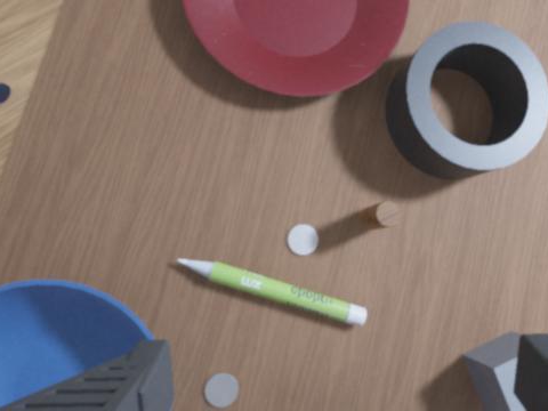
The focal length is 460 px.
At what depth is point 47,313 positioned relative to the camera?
31.3 centimetres

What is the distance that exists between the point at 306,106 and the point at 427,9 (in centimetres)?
13.4

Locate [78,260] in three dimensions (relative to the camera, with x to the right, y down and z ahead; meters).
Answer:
(-0.137, 0.039, 0.332)

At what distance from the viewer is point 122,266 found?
33.4 centimetres

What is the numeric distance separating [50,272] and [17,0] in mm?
199

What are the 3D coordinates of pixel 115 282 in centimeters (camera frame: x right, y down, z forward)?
(-11.1, 5.4, 33.2)

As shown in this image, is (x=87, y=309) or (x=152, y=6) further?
(x=152, y=6)

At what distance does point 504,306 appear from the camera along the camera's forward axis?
0.35 m

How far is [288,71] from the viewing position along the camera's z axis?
0.35 metres

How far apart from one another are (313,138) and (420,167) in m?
0.09

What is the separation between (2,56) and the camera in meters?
0.34

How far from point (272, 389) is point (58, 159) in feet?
0.74

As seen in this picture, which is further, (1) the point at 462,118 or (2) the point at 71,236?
(1) the point at 462,118

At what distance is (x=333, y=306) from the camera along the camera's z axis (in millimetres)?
329

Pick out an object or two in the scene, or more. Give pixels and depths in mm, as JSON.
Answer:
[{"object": "marker", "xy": [279, 291], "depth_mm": 327}, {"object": "cylinder", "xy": [380, 216], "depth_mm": 308}, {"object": "block", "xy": [496, 372], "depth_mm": 302}, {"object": "coin", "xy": [303, 239], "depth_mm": 344}, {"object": "bowl", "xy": [27, 341], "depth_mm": 319}]

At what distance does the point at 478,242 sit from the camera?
35.7cm

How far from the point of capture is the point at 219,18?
34.6 centimetres
